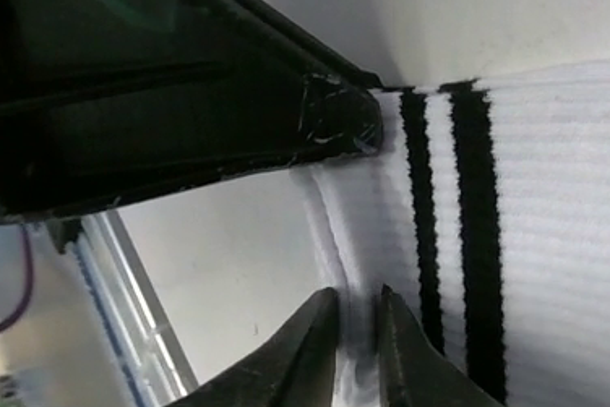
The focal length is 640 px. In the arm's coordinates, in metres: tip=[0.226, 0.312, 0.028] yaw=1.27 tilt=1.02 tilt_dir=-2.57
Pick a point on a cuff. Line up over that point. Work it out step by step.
Cuff: at (456, 232)
Spot straight below the gripper: (411, 289)
Offset right in the image ≈ 0.014 m
Offset up in the image ≈ 0.018 m
Image right, in the arm's axes = (cos(yaw), sin(yaw)) = (cos(1.27), sin(1.27)) = (0.296, 0.955)
Image up, in the arm's axes = (-sin(yaw), cos(yaw)) = (-0.955, 0.296)
Move = offset right × image right + offset up × image up = 0.014 × (0.296, 0.955) + 0.018 × (-0.955, 0.296) = (-0.013, 0.019) m
Goal = tip + move = (0.226, 0.312) + (-0.013, 0.019) = (0.213, 0.331) m
Distance to move = √((-0.013)² + 0.019²) = 0.023 m
Already lined up (within 0.02 m)? 0.023 ≥ 0.02, so no
